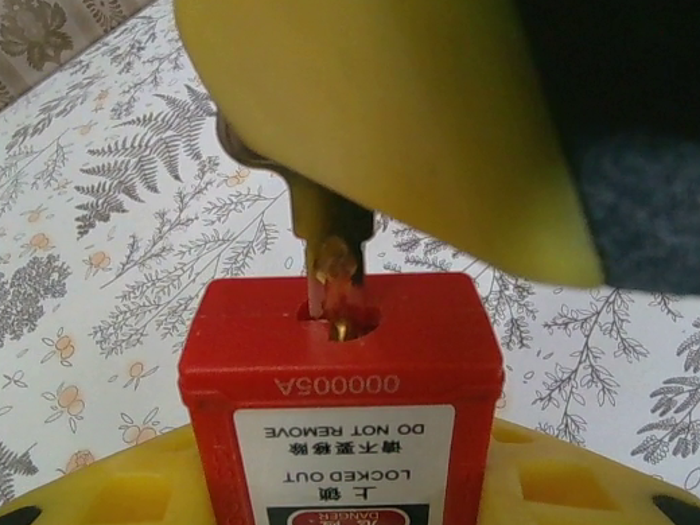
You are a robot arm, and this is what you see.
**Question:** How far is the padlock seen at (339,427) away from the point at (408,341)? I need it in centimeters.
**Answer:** 1.4 cm

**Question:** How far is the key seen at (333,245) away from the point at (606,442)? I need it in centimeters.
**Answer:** 22.7 cm

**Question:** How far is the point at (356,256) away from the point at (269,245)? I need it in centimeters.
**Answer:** 27.2 cm

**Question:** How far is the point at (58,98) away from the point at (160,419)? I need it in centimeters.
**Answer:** 33.3 cm

